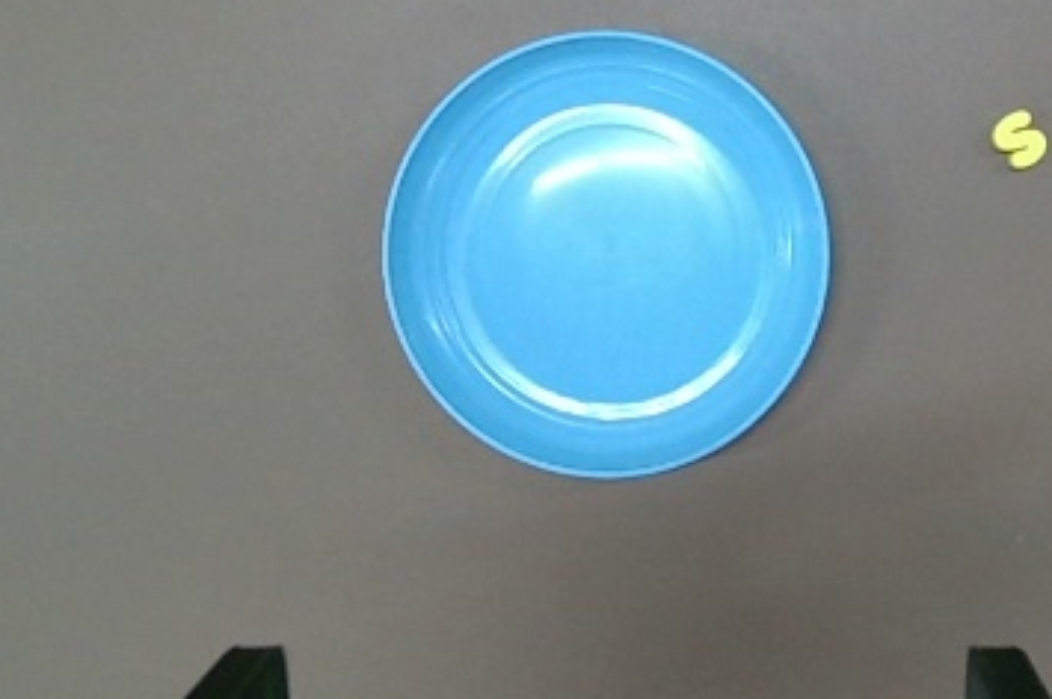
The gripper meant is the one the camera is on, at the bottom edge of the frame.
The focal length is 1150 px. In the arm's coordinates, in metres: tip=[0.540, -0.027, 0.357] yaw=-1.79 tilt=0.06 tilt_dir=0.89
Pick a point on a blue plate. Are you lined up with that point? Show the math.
Blue plate: at (606, 223)
Spot straight below the gripper: (725, 325)
Error right in the picture ≈ -0.054 m
Error up in the picture ≈ 0.047 m
Picture right, in the arm's axes = (cos(yaw), sin(yaw)) = (cos(-1.79), sin(-1.79)) = (-0.217, -0.976)
Picture up, in the arm's axes = (-sin(yaw), cos(yaw)) = (0.976, -0.217)
Move = error right × picture right + error up × picture up = -0.054 × (-0.217, -0.976) + 0.047 × (0.976, -0.217) = (0.058, 0.043) m
Target = tip + move = (0.540, -0.027) + (0.058, 0.043) = (0.598, 0.016) m
Length of the move = √(0.058² + 0.043²) = 0.072 m
Lined up (within 0.02 m)? 0.072 ≥ 0.02, so no
